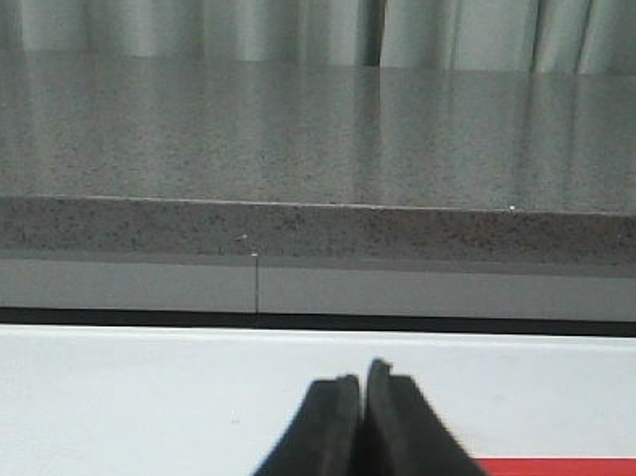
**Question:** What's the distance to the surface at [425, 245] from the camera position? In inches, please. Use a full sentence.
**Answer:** From the viewpoint of this photo, the surface at [425, 245] is 21.4 inches away.

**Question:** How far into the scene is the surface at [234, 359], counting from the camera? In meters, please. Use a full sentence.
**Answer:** In camera coordinates, the surface at [234, 359] has a depth of 0.532 meters.

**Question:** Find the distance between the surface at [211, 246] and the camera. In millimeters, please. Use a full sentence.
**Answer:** From the viewpoint of this photo, the surface at [211, 246] is 551 millimeters away.

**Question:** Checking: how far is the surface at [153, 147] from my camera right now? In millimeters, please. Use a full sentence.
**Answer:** From the lens, the surface at [153, 147] is about 660 millimeters away.

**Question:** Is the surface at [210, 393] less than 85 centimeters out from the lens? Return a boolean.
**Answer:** True

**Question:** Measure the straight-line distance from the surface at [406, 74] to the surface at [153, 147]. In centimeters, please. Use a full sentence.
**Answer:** The actual distance between the surface at [406, 74] and the surface at [153, 147] is close to 45.9 centimeters.

